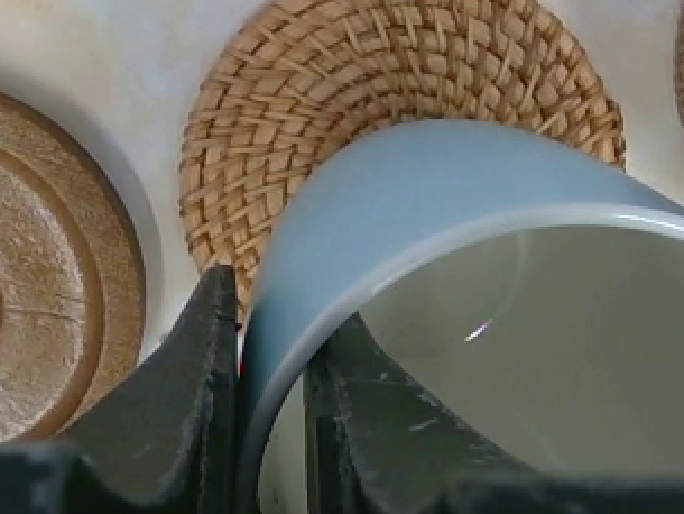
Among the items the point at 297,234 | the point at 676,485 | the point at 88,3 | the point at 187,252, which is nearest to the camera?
the point at 676,485

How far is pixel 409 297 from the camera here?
0.210 metres

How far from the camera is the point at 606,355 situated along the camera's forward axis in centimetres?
17.7

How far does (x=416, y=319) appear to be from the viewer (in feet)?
0.700

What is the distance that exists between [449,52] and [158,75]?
2.68 inches

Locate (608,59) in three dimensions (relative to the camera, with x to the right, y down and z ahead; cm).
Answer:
(6.4, -4.8, 21.2)

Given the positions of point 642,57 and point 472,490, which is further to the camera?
point 642,57

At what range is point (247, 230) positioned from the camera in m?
0.209

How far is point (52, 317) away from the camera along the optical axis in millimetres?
208

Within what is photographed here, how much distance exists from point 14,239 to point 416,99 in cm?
10.0

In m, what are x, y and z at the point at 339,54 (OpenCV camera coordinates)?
(-0.001, -0.046, 0.199)

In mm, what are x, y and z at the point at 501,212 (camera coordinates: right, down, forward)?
(18, -5, 103)

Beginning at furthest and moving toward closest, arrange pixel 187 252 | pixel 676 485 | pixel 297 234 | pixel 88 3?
pixel 187 252 > pixel 88 3 > pixel 297 234 > pixel 676 485

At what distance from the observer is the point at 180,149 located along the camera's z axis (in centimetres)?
20.7

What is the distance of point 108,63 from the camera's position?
0.652ft

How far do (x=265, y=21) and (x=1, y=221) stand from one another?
0.253 feet

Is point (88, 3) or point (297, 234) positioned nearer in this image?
point (297, 234)

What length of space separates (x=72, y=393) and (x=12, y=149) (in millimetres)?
62

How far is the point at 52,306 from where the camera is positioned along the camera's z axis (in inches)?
8.13

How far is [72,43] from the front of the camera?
7.73 inches

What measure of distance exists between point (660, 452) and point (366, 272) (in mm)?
80

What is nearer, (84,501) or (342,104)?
(84,501)

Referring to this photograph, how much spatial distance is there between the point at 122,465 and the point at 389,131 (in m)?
0.124
